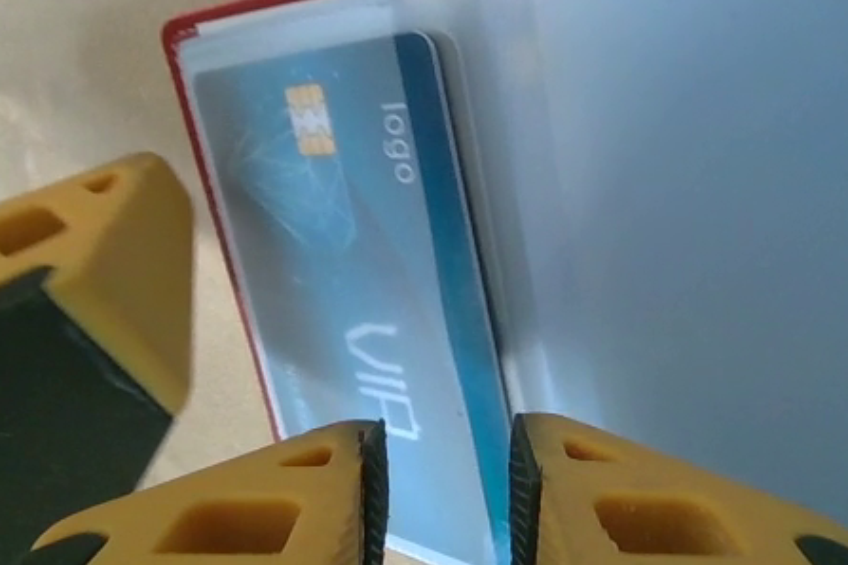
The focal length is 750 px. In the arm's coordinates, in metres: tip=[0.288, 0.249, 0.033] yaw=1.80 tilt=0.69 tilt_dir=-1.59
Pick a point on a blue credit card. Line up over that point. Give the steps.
Blue credit card: pixel (329, 143)
Going straight down, the gripper lands at: (541, 377)
Offset right in the picture ≈ -0.034 m
Offset up in the picture ≈ 0.032 m
Picture right, in the arm's axes = (cos(yaw), sin(yaw)) = (cos(1.80), sin(1.80)) = (-0.227, 0.974)
Picture up, in the arm's axes = (-sin(yaw), cos(yaw)) = (-0.974, -0.227)
Move = offset right × picture right + offset up × picture up = -0.034 × (-0.227, 0.974) + 0.032 × (-0.974, -0.227) = (-0.023, -0.040) m
Goal = tip + move = (0.288, 0.249) + (-0.023, -0.040) = (0.265, 0.209) m
Length of the move = √((-0.023)² + (-0.040)²) = 0.046 m
Lined up to begin with (within 0.02 m)? 0.046 ≥ 0.02, so no
